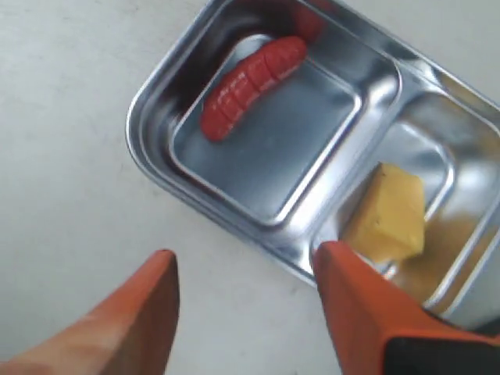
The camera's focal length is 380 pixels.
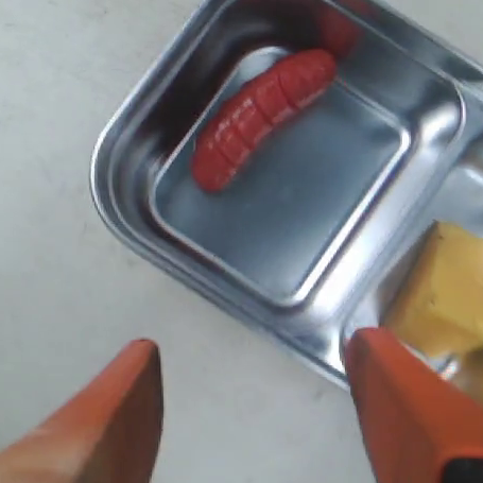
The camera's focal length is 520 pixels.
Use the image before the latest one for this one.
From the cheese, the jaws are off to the left as seen in the photo.
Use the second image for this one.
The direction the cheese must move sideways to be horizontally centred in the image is left.
